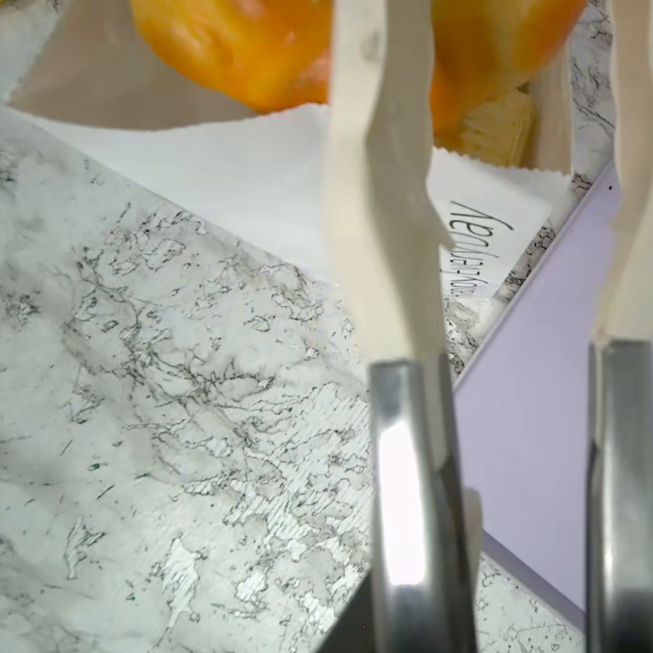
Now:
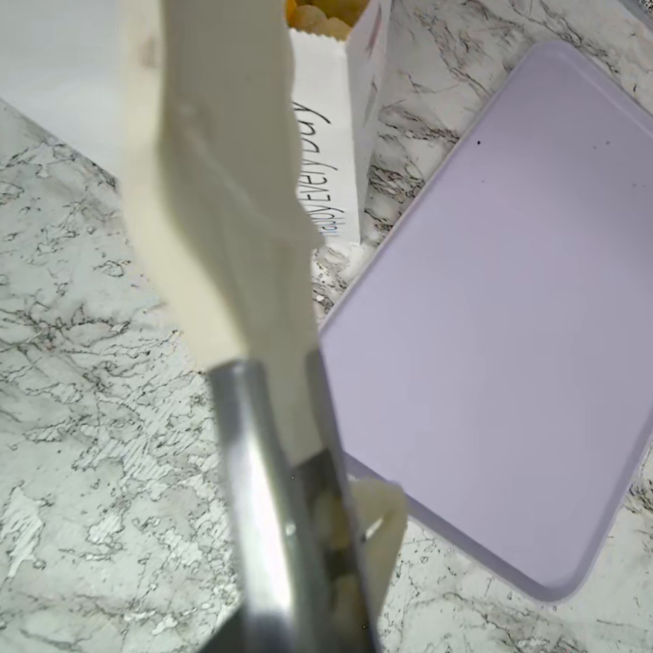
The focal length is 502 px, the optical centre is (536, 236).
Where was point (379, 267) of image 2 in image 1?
[510, 324]
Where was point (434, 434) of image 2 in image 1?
[566, 509]
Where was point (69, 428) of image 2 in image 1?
[221, 482]
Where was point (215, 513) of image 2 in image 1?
[349, 579]
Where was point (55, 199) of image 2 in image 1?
[211, 255]
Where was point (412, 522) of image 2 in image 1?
[542, 605]
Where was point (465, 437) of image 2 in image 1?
hidden
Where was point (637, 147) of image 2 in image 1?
out of view
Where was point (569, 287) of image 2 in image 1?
out of view
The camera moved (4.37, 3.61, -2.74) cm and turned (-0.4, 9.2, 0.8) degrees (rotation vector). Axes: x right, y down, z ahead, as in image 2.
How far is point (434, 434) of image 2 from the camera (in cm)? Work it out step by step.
In image 1: (566, 509)
Lens distortion: small, but non-square pixels can throw off triangulation
Depth: about 37.6 cm
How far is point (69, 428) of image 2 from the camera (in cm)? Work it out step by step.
In image 1: (221, 482)
Lens distortion: small, but non-square pixels can throw off triangulation
Depth: about 31.1 cm
